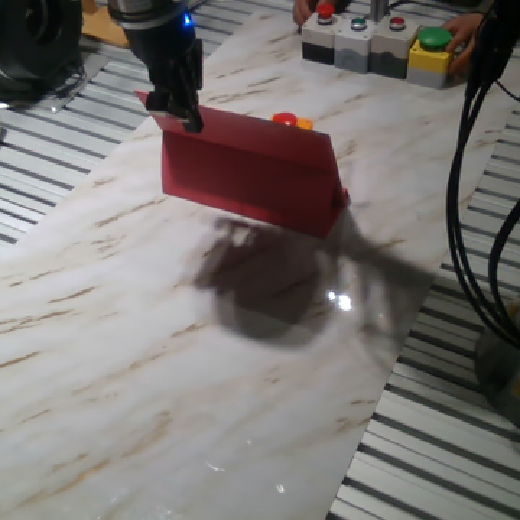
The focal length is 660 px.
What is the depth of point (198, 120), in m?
0.849
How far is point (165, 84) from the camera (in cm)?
75.2
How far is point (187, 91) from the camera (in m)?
0.784
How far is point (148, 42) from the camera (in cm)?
71.3
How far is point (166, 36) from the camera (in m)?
0.710
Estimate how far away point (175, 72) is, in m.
0.761
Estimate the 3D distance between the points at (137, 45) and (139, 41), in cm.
0.7
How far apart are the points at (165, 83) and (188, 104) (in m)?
0.058
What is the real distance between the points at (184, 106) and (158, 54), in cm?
9.0
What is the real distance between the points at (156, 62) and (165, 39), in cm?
3.1
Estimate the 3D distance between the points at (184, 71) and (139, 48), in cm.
6.2
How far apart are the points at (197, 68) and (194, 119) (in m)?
0.061
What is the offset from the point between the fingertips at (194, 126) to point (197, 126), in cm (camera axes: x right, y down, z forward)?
0.6, 0.4, -1.8
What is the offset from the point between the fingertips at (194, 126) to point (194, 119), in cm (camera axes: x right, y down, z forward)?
0.3, -0.4, -2.7
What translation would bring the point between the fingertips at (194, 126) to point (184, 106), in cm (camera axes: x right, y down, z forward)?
-0.6, -1.4, -5.1
